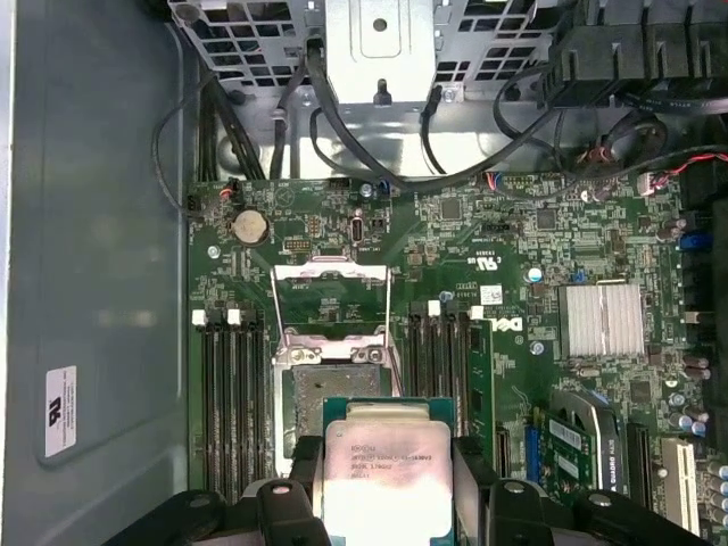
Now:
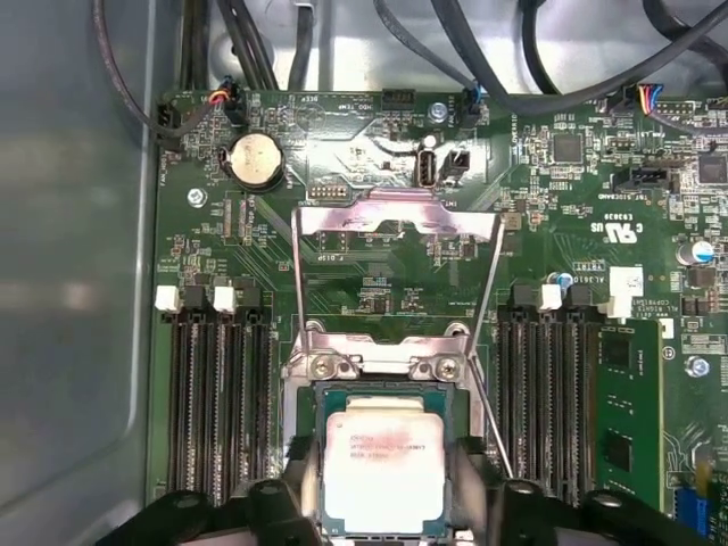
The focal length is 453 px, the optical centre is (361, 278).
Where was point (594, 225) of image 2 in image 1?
[469, 259]
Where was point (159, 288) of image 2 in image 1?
[194, 312]
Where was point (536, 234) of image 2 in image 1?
[431, 267]
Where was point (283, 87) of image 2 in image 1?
[267, 172]
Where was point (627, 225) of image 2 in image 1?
[491, 258]
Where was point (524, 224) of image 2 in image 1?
[424, 260]
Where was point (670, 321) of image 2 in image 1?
[520, 319]
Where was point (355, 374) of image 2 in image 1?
[317, 360]
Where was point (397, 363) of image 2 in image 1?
[343, 352]
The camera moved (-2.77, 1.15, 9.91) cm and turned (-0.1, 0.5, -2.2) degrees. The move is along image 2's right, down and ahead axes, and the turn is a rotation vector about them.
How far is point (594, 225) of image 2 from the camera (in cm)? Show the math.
In image 1: (469, 259)
Lens distortion: small
Corrected for the turn = (469, 259) rotated by (0.1, -0.5, 2.2) degrees = (466, 262)
Parallax in x = 466 - 594 = -128 px
Pixels from centre = 466 - 361 = 105 px
Depth = (focal length × move right - pixels from centre × move ahead) / parallax = (453 × (-2.77) - 105 × 9.91) / (-128) = (-1254.81 - 1040.55) / (-128) = -2295.36 / (-128) = 17.9 cm
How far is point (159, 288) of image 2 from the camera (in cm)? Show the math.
In image 1: (194, 312)
Lens distortion: small
Corrected for the turn = (194, 312) rotated by (0.1, -0.5, 2.2) degrees = (188, 305)
Parallax in x = 188 - 159 = 29 px
Pixels from centre = 188 - 361 = -173 px
Depth = (focal length × move right - pixels from centre × move ahead) / parallax = (453 × (-2.77) - (-173) × 9.91) / 29 = (-1254.81 - (-1714.43)) / 29 = 459.62 / 29 = 15.8 cm
